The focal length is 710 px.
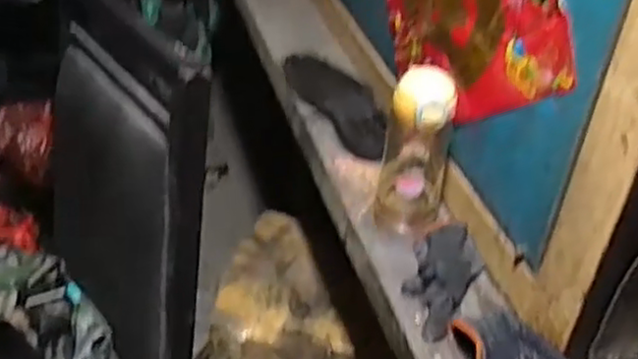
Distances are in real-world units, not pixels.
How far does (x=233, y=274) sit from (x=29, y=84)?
52.2 centimetres

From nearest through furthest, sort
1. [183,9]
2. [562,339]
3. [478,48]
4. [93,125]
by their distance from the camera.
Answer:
[562,339]
[478,48]
[93,125]
[183,9]

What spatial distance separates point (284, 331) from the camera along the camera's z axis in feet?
3.492

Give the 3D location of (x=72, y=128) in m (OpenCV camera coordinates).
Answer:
(-0.338, -0.070, 0.969)

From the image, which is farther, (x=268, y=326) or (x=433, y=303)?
(x=268, y=326)

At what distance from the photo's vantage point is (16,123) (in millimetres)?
1272

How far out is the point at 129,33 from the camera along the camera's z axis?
0.801 metres

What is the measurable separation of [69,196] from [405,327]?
1.870ft

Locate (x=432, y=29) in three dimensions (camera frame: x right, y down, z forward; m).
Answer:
(0.136, -0.181, 0.858)

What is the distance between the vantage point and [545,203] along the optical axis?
0.666 meters

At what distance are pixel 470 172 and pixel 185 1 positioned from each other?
4.427ft

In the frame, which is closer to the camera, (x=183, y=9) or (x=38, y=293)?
(x=38, y=293)

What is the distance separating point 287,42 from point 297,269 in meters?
0.385

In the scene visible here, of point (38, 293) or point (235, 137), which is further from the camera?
point (235, 137)

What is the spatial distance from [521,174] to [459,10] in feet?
0.673

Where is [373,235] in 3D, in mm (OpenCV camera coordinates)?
(65, 68, 855)

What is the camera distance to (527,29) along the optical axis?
2.175 ft

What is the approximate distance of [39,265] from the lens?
1.060m

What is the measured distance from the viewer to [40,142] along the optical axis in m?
1.281

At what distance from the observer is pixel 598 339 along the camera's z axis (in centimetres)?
66.7

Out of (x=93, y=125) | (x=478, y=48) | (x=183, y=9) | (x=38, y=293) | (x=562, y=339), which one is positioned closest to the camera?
(x=562, y=339)

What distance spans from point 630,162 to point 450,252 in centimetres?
24.7

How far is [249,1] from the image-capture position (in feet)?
4.310
